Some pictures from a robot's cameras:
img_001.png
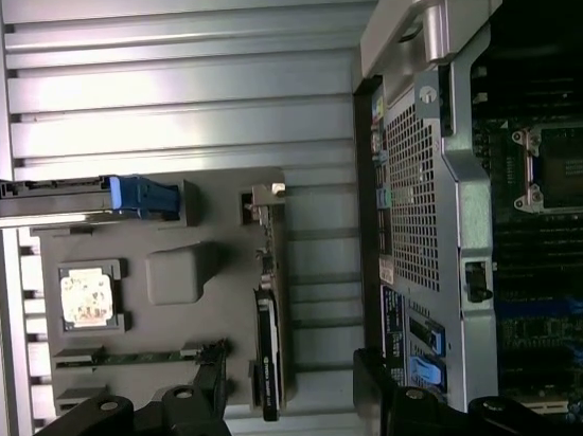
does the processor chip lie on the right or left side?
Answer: Left
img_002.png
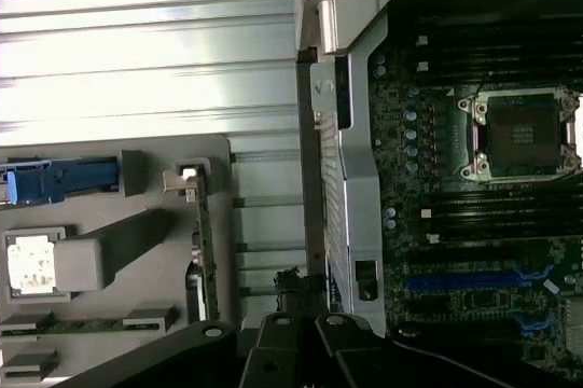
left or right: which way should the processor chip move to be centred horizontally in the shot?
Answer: Left
